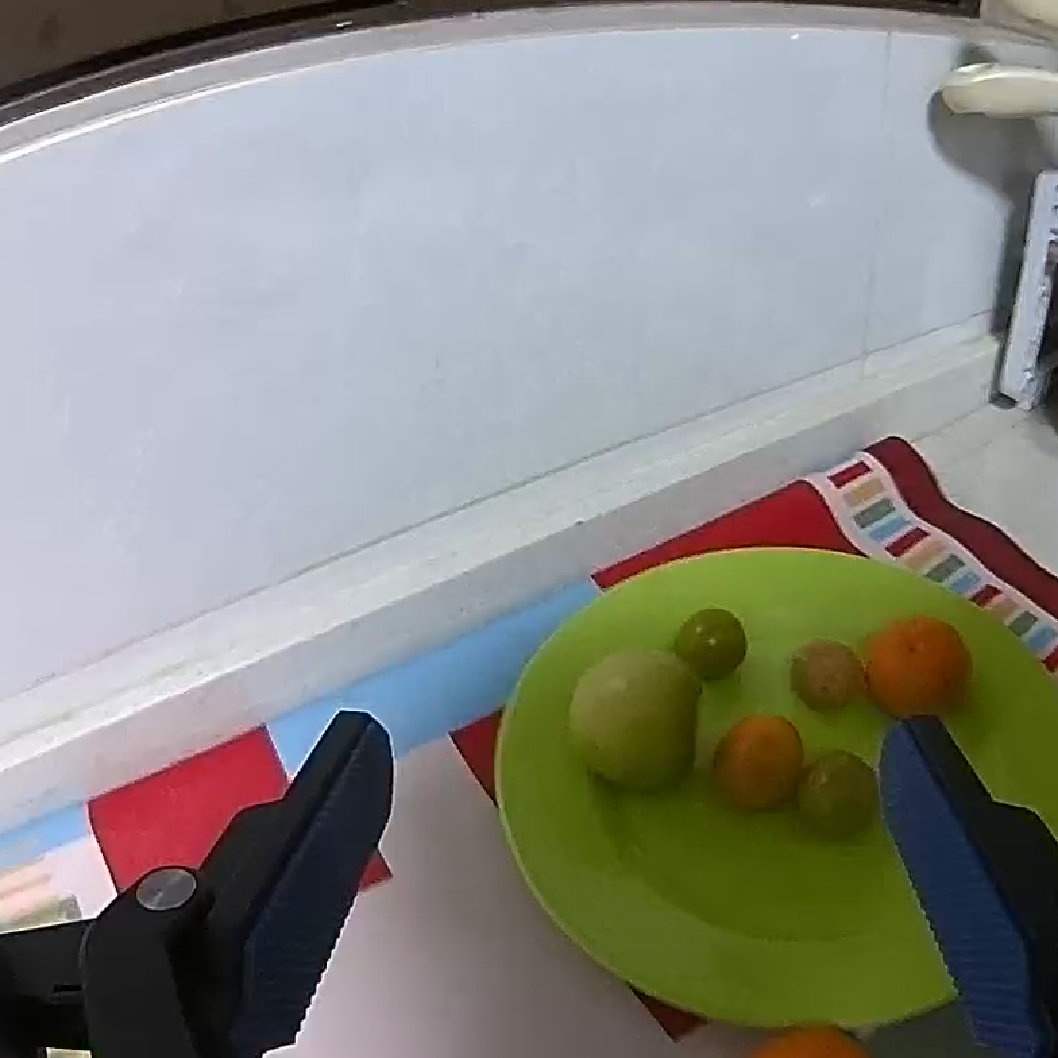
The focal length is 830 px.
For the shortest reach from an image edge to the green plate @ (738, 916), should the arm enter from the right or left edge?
Right
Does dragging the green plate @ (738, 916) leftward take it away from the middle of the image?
No
